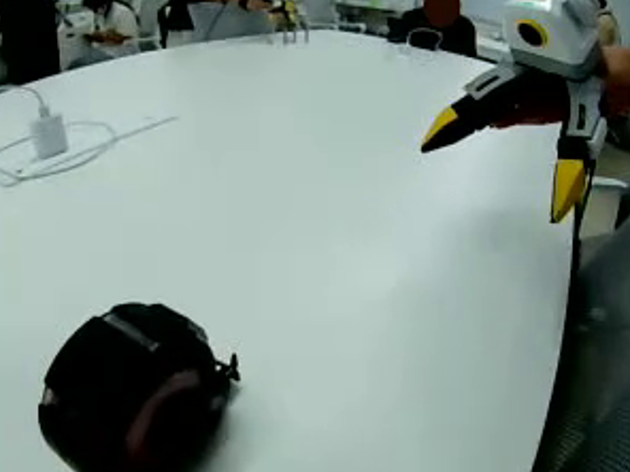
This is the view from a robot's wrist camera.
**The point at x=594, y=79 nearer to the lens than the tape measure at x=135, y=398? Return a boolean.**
False

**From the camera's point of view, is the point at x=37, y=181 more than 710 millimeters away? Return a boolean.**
False

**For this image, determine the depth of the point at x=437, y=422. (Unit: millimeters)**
246 millimeters

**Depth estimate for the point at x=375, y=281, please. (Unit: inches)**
14.0 inches

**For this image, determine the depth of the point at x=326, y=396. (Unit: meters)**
0.256 meters

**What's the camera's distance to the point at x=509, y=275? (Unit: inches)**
15.1 inches

